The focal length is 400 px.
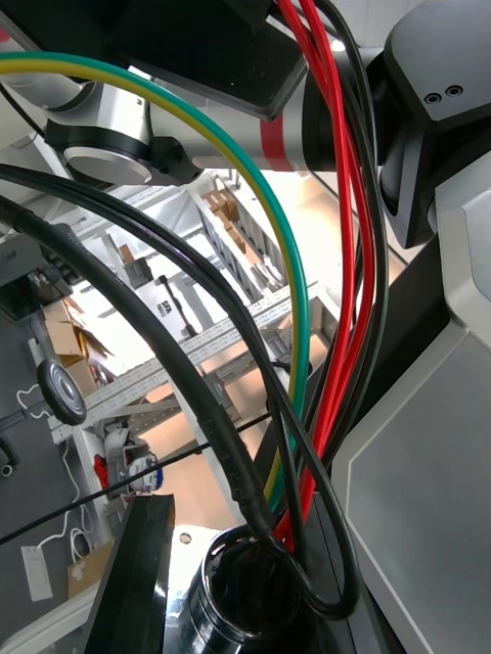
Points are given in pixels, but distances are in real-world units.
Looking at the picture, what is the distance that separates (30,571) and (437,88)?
95.97 inches

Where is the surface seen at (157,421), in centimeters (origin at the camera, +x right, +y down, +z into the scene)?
(-64.8, 73.4, 305.7)

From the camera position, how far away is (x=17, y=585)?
182.8 cm

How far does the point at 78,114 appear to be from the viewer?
1.136 feet

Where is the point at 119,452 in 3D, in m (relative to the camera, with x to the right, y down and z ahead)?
(-0.873, 0.903, 2.844)

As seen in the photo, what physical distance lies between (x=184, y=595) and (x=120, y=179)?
1.301ft

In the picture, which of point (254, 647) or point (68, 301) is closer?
point (254, 647)

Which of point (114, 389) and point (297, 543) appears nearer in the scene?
point (297, 543)

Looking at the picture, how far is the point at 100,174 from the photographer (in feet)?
1.31

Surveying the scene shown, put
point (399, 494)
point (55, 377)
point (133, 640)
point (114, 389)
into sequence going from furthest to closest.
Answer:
1. point (114, 389)
2. point (55, 377)
3. point (399, 494)
4. point (133, 640)

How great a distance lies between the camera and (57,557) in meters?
2.15

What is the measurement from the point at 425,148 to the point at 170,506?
26.6cm

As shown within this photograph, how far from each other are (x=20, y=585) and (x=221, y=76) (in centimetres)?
237.8

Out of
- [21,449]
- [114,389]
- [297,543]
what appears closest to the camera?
[297,543]

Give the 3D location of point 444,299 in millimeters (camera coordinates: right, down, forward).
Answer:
(89, -11, 176)

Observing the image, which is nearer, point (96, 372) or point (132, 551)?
point (132, 551)

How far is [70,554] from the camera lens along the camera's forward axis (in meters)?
2.25

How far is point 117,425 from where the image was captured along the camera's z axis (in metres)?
3.02

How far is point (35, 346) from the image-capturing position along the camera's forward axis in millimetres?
2671

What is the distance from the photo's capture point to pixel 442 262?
6.86 inches

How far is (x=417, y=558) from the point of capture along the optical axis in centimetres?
14.4

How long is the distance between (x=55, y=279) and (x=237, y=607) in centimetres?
299.9
